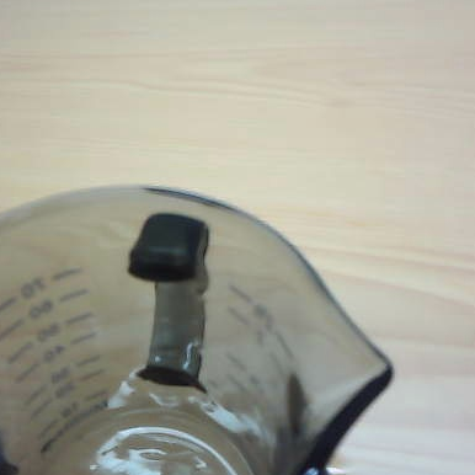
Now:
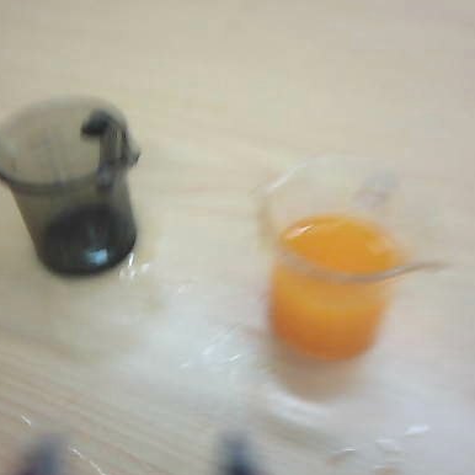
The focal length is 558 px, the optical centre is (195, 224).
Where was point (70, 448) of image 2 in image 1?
out of view
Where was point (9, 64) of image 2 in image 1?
[35, 177]
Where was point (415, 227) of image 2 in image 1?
out of view
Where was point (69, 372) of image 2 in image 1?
out of view
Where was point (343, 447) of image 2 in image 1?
out of view
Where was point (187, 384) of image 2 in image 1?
out of view
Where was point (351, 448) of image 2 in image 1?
out of view
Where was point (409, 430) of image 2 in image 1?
out of view
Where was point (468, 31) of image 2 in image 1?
out of view
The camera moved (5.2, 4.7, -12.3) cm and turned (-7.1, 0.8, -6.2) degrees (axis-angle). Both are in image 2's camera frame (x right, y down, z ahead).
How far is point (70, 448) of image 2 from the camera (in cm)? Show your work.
Match in image 1: out of view, so can't triangulate
Depth by eye ~ 21.7 cm
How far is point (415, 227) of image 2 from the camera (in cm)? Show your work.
Match in image 1: out of view, so can't triangulate
Depth by eye ~ 28.1 cm
